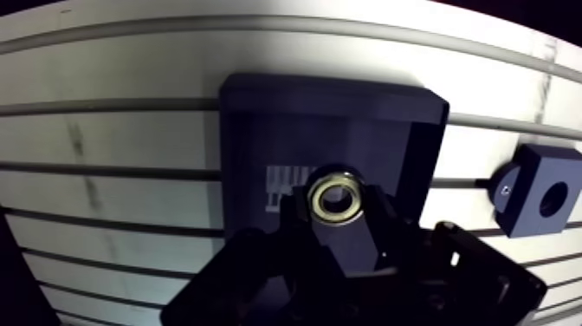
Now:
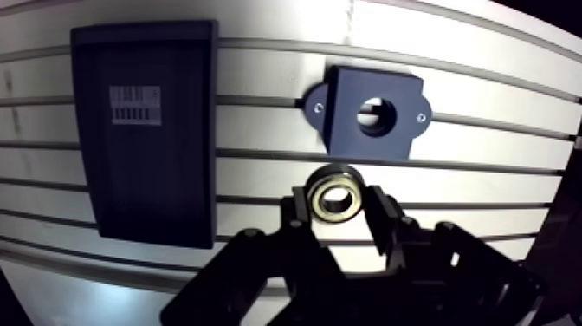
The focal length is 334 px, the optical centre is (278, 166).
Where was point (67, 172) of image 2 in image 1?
[177, 260]
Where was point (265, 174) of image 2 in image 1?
hidden
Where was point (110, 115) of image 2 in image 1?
[264, 201]
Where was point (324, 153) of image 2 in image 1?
[495, 229]
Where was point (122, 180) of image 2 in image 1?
hidden
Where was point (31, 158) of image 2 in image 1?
[118, 240]
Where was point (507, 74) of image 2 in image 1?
out of view
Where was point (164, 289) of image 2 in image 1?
out of view
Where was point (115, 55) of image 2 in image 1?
[282, 122]
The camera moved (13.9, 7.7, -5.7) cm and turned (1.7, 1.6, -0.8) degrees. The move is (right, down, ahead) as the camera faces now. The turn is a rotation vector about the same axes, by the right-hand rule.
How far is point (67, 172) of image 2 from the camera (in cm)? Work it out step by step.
Same point in image 1: (177, 260)
Lens distortion: too large to triangulate
Depth by eye ≈ 31.0 cm
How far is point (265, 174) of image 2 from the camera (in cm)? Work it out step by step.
Same point in image 1: hidden, so can't triangulate
Depth by eye ≈ 31.4 cm
